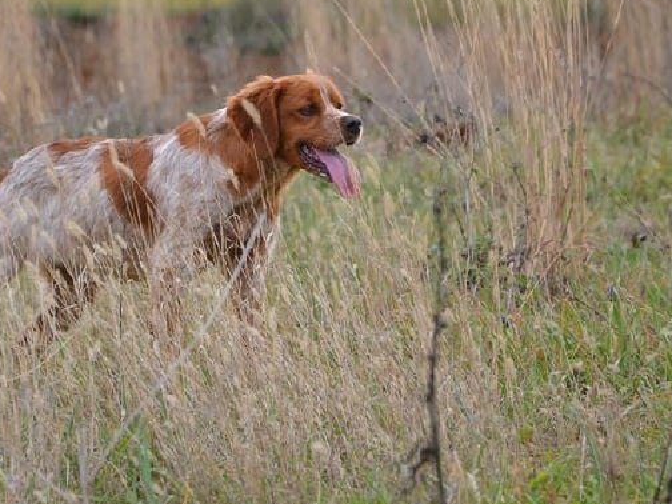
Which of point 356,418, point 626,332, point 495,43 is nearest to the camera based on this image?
point 356,418

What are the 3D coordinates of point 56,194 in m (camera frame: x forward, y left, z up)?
(9.20, 1.01, 0.21)

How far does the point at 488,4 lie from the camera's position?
867cm

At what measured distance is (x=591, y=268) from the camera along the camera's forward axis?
879 centimetres

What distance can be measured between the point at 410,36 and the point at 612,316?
7.76 meters

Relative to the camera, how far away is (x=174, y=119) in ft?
52.3

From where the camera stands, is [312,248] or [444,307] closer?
[444,307]

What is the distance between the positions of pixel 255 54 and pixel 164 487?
17.0m

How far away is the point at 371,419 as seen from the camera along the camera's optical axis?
6.63m

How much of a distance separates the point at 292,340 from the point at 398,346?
42 centimetres

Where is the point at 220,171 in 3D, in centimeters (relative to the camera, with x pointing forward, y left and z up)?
(869, 39, 27)

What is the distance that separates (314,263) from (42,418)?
7.65 feet

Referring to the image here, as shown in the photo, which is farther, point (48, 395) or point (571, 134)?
point (571, 134)

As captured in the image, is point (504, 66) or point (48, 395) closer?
point (48, 395)

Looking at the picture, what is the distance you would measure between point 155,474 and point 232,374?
1.12 feet

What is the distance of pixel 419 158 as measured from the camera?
12.4 meters

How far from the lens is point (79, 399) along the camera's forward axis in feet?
23.3

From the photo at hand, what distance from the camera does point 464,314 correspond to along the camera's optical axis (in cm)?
708

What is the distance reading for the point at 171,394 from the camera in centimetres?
702

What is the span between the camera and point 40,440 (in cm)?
635

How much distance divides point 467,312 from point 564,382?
402 millimetres

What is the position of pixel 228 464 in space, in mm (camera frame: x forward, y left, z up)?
(6431, 270, -536)

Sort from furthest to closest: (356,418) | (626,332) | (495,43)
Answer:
(495,43) > (626,332) > (356,418)
